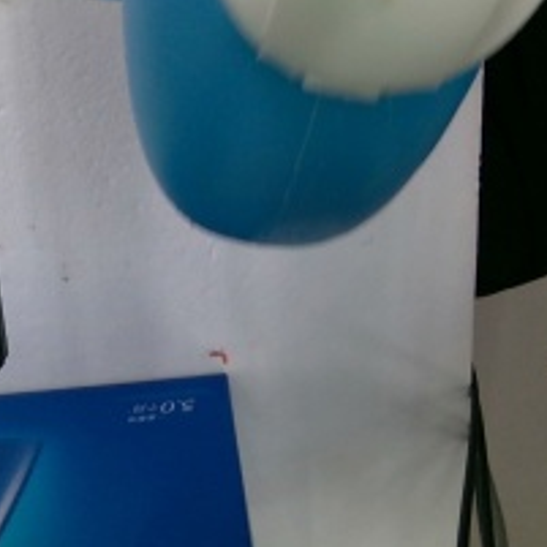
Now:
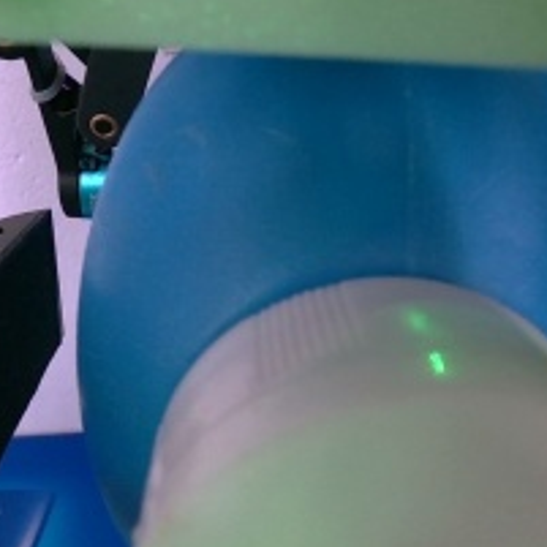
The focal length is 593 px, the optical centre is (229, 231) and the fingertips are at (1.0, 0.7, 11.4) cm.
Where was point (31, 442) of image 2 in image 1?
[13, 400]
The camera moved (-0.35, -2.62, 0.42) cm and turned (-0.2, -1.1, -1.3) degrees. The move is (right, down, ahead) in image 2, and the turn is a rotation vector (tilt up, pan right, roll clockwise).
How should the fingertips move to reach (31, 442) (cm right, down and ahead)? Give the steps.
Match in image 1: (13, 400)
Lens distortion: small
Without the rotation = (13, 400) rotated by (0.2, 1.1, 1.3) degrees = (22, 392)
Shift in y = 392 − 442 = -50 px
Pixels from centre = 392 − 231 = 161 px
Depth = (focal length × move down − pixels from centre × move ahead) ÷ shift = (593 × (-2.62) − 161 × 0.42) ÷ (-50) = (-1553.66 − 67.62) ÷ (-50) = -1621.28 ÷ (-50) = 32.4 cm
Right of the camera = (x − centre x) × depth ÷ focal length = (31 − 229) × 32.4 ÷ 593 = -10.8 cm
Down from the camera = (y − centre y) × depth ÷ focal length = (442 − 231) × 32.4 ÷ 593 = 11.5 cm
Offset = (right, down, depth) − fingertips = (-10.8, 11.5, 32.4) − (1.0, 0.7, 11.4) = (-11.8, 10.8, 21.0) cm
Would closing now pinch that exact spot? no
